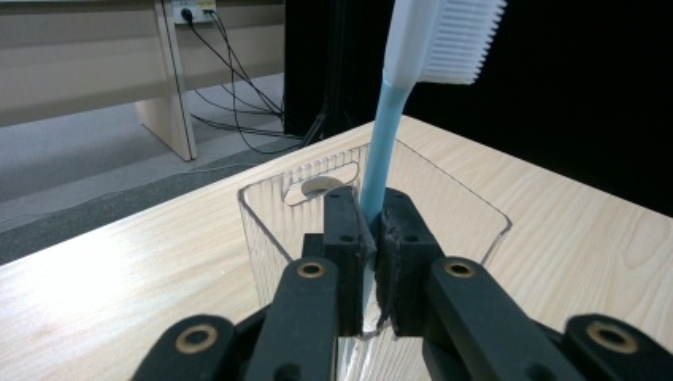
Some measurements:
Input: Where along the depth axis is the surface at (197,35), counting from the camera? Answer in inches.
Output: 53.4 in.
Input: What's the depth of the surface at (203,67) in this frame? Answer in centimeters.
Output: 144.3 cm.
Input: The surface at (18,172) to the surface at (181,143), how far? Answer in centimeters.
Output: 69.8 cm.
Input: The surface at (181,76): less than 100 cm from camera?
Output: No.
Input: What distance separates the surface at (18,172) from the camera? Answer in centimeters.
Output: 149.4 cm.
